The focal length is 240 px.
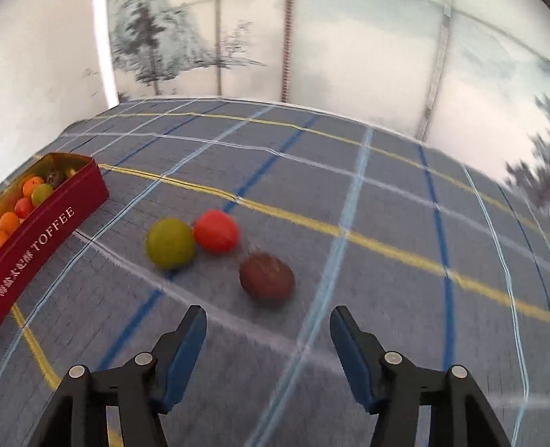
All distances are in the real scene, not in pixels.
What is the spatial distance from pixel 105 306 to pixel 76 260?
0.070 metres

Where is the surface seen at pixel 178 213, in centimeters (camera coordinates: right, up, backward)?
(-9.0, 1.1, -21.6)

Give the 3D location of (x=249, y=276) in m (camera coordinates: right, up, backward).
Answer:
(-0.015, -0.031, -0.142)

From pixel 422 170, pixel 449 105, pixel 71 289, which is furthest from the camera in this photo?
pixel 449 105

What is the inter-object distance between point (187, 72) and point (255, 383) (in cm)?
142.1

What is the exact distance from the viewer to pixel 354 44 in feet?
1.922

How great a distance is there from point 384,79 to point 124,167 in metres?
0.746

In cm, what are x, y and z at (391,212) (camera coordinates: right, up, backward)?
(12.1, 1.4, -23.4)

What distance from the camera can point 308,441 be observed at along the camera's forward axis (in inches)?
3.51

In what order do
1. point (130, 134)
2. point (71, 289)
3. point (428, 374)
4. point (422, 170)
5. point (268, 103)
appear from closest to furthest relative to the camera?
point (428, 374) → point (71, 289) → point (422, 170) → point (130, 134) → point (268, 103)

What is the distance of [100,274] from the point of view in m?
0.159

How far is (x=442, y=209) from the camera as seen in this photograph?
0.248 meters

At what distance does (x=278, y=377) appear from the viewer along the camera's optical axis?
0.386ft

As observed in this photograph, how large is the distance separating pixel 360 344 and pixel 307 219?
143 mm

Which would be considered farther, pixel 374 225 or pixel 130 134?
pixel 130 134

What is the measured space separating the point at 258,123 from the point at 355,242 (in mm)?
287

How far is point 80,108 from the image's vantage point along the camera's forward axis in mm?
1197

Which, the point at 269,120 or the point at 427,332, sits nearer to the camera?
the point at 427,332

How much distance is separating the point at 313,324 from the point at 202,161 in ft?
0.765

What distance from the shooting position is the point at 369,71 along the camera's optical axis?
24.56 inches

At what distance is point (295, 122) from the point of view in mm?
403

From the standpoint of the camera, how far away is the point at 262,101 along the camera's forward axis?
0.506 metres

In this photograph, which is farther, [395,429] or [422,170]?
[422,170]
